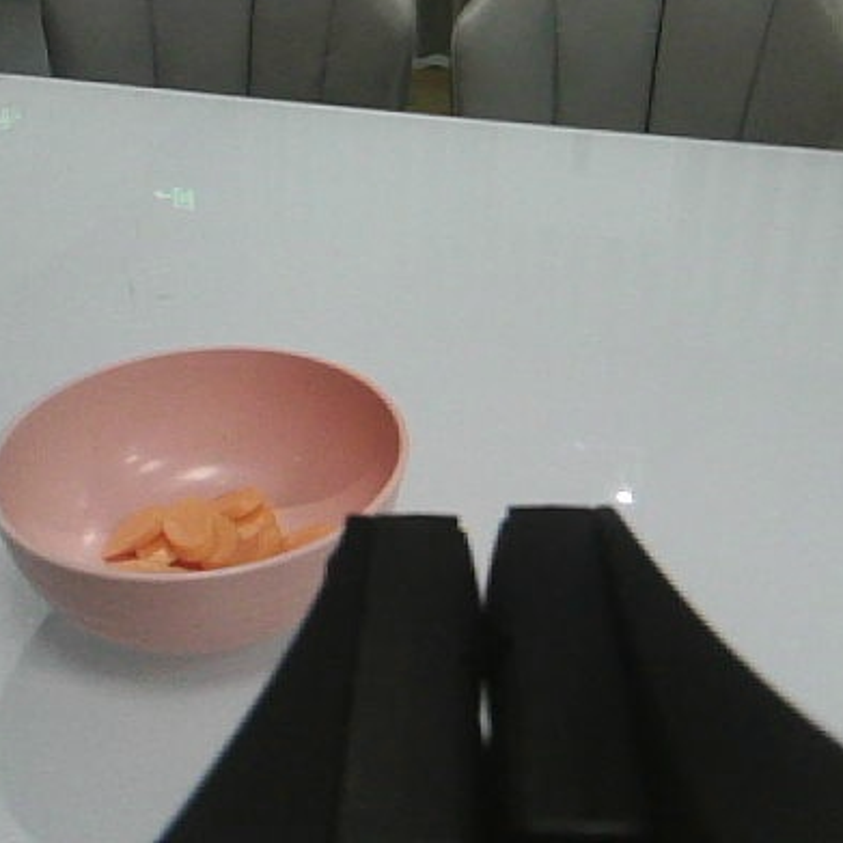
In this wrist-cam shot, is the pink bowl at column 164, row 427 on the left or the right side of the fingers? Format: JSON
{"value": "left"}
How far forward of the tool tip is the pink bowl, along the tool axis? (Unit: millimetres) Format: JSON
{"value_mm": 268}
